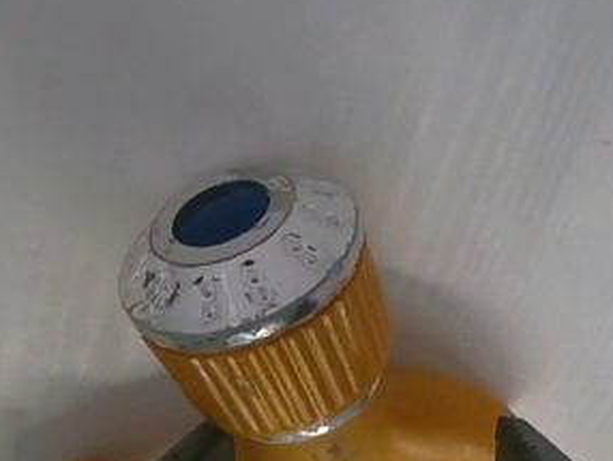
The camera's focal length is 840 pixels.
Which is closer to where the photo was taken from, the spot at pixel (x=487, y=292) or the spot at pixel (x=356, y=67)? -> spot at pixel (x=356, y=67)
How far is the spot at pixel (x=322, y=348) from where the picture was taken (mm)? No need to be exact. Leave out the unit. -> 129
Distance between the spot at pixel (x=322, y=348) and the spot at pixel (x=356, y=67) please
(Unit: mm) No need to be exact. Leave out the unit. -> 46
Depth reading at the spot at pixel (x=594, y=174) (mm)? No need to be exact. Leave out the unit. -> 151
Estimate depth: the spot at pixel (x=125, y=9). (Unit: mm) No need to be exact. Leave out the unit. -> 134
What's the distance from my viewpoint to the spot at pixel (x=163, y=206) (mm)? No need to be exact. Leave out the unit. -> 149
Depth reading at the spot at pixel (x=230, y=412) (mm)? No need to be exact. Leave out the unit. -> 135
